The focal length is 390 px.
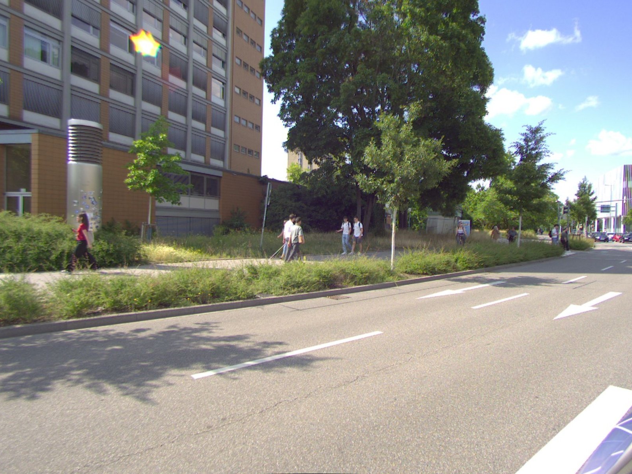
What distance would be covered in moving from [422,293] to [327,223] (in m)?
26.4

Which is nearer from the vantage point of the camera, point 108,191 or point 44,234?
point 44,234

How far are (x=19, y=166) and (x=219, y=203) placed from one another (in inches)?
468

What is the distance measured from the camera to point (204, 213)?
2645 centimetres

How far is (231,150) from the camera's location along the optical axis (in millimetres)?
49595

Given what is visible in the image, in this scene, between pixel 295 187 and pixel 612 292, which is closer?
pixel 612 292

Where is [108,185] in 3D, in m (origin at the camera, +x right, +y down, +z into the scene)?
(-10.68, -2.57, 20.01)

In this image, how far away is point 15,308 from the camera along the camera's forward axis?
5864mm

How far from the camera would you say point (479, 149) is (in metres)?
23.9

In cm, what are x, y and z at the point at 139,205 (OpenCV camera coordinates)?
(-984, -166, 2171)

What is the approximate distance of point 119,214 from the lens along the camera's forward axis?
2065 cm

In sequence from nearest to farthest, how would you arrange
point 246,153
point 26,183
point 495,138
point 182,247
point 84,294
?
point 84,294 < point 182,247 < point 26,183 < point 495,138 < point 246,153

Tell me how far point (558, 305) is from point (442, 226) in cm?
3078

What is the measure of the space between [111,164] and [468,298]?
18640mm

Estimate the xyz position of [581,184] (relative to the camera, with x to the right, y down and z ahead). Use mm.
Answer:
(23463, -4502, 34758)

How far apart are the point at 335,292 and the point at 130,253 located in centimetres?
673

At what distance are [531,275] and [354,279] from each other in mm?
7029

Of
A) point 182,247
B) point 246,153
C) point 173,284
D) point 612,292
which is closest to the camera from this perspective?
point 173,284

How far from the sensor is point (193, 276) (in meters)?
8.03

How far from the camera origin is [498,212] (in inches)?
2188

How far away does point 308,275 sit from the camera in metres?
9.34

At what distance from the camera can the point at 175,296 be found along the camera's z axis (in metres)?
7.76

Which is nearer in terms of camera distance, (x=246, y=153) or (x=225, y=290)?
(x=225, y=290)
